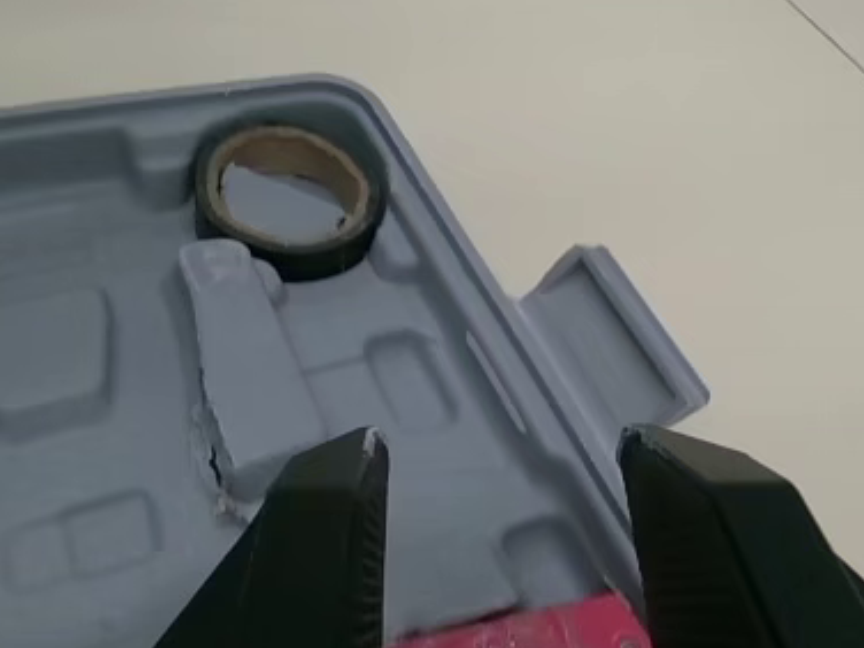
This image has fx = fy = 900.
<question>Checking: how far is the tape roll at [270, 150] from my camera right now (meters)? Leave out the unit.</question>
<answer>0.206</answer>
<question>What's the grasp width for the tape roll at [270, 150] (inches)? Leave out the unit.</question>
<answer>1.7</answer>
